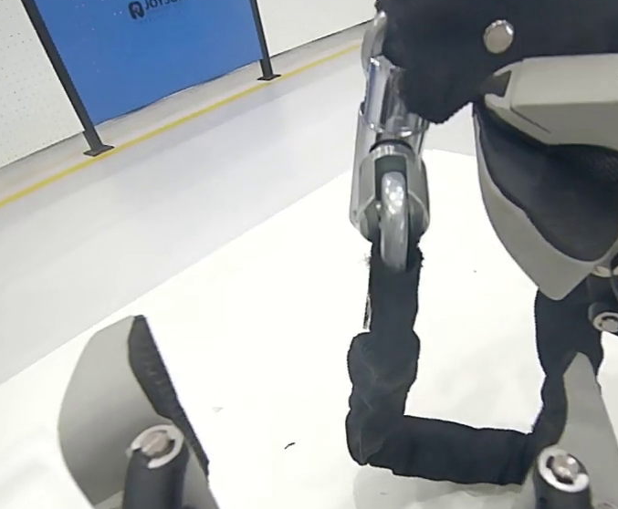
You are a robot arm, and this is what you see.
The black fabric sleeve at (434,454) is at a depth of 21 centimeters.
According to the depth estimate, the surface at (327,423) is 29 centimeters from the camera.
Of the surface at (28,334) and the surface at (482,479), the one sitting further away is the surface at (28,334).
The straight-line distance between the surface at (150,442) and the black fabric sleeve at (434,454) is 17 centimeters.
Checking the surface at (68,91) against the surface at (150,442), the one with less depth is the surface at (150,442).
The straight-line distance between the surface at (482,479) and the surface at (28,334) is 173 centimeters.
